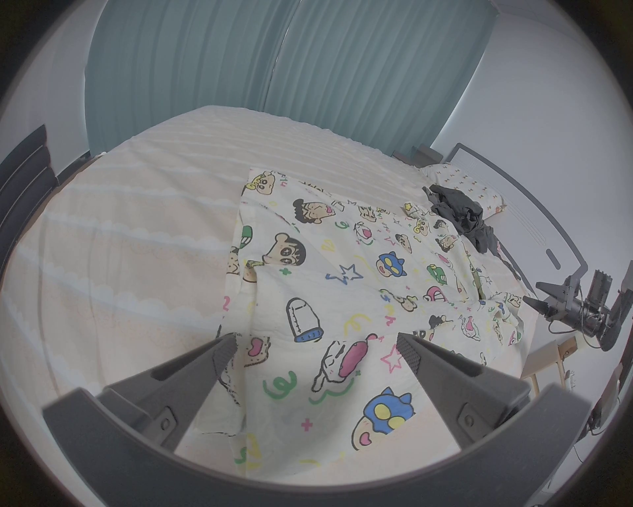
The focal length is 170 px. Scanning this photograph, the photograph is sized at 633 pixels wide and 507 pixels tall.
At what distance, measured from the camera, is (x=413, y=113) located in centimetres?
120.1

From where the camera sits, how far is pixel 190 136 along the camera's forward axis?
0.328 m

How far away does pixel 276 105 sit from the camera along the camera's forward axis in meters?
0.992

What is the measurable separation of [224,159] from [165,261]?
0.817 feet

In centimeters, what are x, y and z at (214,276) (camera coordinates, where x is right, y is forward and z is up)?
(-9.0, 13.7, -2.1)

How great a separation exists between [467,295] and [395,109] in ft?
5.408

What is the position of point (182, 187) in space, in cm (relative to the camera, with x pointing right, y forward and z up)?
(-19.0, 19.7, 9.4)

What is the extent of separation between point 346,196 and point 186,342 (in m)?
0.338

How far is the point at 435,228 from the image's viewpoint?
39.8 centimetres

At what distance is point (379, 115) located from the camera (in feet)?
3.821

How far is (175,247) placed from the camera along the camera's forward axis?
0.460 ft

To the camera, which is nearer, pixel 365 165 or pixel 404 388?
pixel 404 388

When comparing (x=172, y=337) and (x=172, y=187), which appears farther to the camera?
(x=172, y=187)

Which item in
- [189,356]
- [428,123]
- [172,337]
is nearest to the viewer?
[189,356]

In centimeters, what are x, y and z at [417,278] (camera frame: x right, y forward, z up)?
(14.9, 22.5, -3.6)

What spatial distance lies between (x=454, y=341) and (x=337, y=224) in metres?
0.224

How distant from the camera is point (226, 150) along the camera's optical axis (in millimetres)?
318

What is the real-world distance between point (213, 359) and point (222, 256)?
10.6 cm

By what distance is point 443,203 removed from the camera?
0.559 m

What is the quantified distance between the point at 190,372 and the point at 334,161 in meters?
0.553

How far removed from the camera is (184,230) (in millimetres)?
156

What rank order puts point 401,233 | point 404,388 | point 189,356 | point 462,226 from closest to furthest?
1. point 189,356
2. point 404,388
3. point 401,233
4. point 462,226

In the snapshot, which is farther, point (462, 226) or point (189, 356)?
point (462, 226)
